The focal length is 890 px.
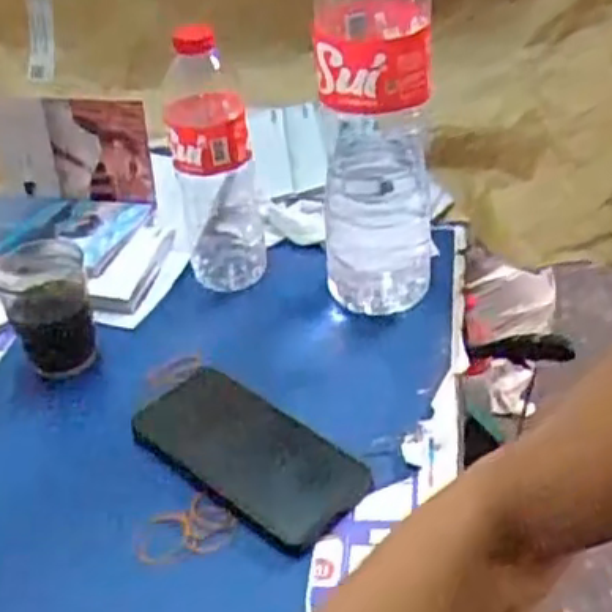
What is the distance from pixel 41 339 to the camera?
674mm

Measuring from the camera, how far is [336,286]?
0.737 meters

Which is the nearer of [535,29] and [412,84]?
[412,84]

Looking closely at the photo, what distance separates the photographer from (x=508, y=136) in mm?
843

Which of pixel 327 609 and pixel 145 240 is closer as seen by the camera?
pixel 327 609

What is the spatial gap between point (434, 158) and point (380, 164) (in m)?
0.170

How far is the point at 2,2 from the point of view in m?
0.911

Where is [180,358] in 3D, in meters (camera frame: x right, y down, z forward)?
(-0.097, 0.041, 0.708)

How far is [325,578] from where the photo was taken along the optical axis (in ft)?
1.777

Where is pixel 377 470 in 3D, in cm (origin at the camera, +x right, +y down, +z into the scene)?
(4.8, 10.9, 60.0)

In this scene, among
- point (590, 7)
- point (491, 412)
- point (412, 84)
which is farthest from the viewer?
point (491, 412)

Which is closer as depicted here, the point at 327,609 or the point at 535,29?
the point at 327,609

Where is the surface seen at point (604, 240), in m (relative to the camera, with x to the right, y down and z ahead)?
(0.263, -0.057, 0.768)

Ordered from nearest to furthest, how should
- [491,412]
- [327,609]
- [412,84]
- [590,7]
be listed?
[327,609], [412,84], [590,7], [491,412]

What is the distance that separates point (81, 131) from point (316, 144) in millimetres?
226

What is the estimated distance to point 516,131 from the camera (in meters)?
0.837

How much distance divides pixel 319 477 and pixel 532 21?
48.6 cm

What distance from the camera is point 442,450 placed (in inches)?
23.89

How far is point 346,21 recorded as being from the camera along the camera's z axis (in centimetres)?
61.7

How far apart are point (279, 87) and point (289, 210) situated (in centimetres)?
15.4

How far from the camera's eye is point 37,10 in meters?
0.908

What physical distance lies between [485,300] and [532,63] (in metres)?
0.809

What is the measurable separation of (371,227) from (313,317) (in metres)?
0.089
